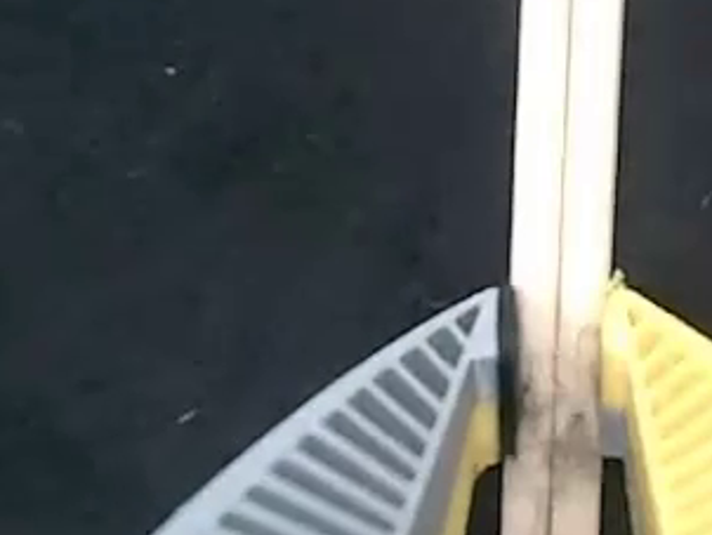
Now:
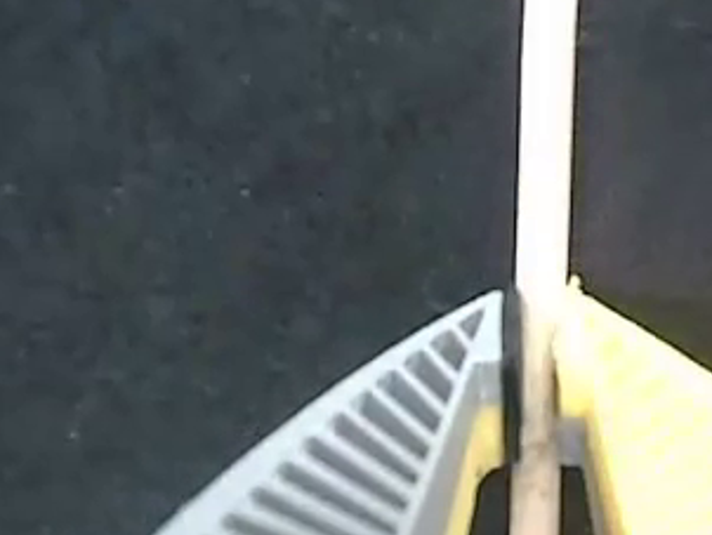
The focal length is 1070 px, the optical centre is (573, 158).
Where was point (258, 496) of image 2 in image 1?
on the gripper
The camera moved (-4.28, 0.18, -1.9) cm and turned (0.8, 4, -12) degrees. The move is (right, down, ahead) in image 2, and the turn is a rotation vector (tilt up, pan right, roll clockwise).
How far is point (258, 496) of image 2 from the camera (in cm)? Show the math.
Match in image 1: it moves with the camera, so can't triangulate
Depth by eye ≈ 9.5 cm
